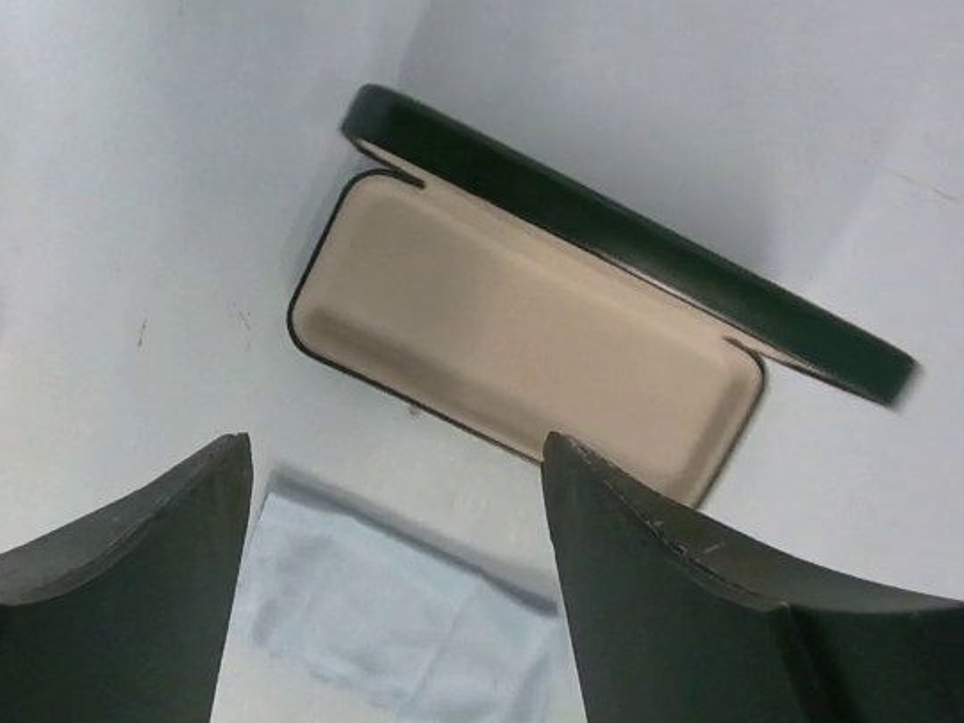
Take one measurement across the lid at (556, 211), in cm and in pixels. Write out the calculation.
True span ≈ 15.9 cm
Endpoints: (353, 107), (904, 389)
Span in pixels = √((904 - 353)² + (389 - 107)²) = 619 px
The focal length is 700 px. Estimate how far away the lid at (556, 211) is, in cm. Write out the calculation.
Distance from the camera = focal length · true span / span in pixels = 700 · 15.9 / 619 = 18.0 cm
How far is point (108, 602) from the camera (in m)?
0.078
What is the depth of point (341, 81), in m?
0.246
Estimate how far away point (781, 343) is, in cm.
17.7
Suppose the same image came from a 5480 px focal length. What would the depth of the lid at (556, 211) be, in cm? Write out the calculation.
Distance from the camera = focal length · true span / span in pixels = 5480 · 15.9 / 619 = 140.8 cm
